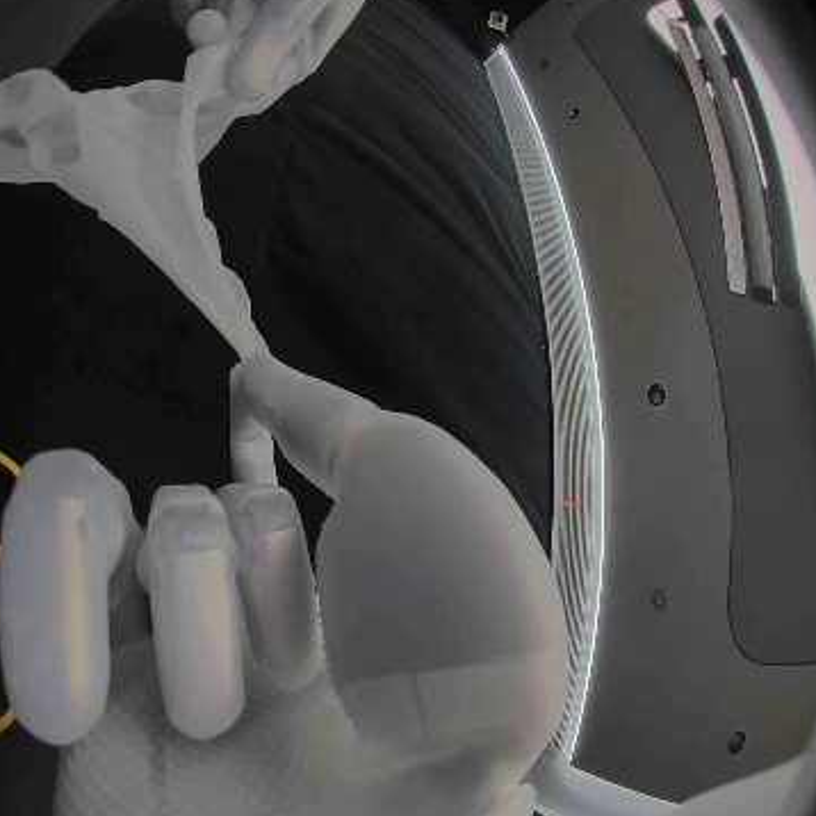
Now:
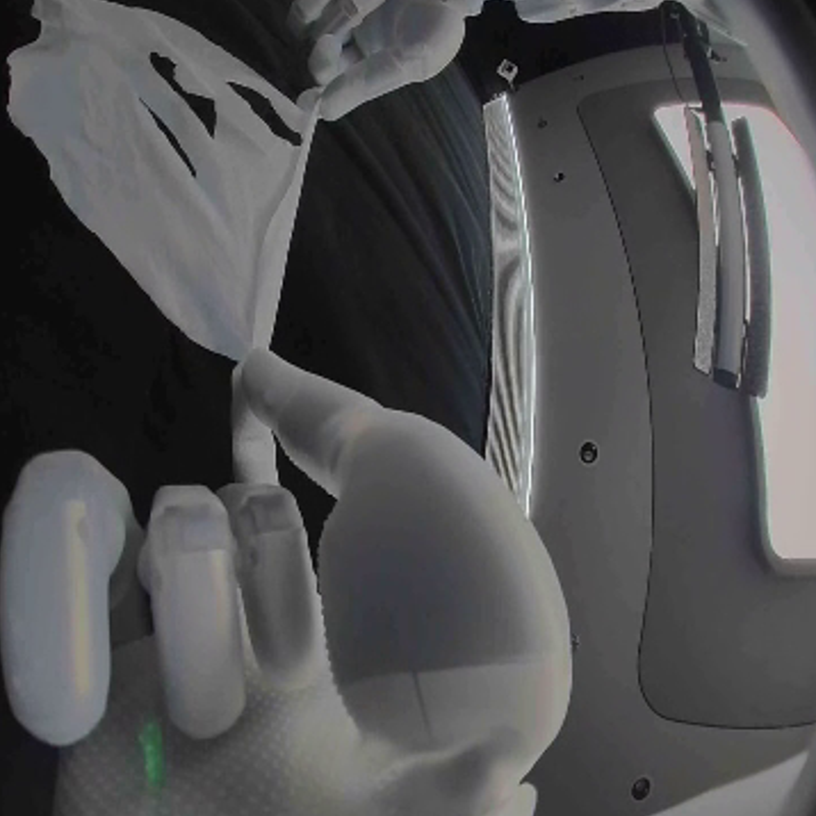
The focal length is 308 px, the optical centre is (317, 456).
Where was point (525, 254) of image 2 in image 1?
[558, 203]
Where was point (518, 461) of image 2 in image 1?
[588, 417]
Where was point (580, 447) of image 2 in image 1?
[647, 390]
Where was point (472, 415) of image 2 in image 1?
[534, 381]
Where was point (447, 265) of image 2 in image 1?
[484, 240]
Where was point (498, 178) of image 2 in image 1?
[515, 135]
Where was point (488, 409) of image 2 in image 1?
[550, 371]
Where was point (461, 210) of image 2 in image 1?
[486, 180]
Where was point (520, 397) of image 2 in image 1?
[580, 352]
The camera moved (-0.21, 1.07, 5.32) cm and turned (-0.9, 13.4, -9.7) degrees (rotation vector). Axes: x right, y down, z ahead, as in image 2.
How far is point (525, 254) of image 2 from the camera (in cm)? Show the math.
Match in image 1: (558, 203)
Lens distortion: too large to triangulate
Depth: about 129.6 cm
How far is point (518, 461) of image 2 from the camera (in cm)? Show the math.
Match in image 1: (588, 417)
Lens distortion: too large to triangulate
Depth: about 123.0 cm
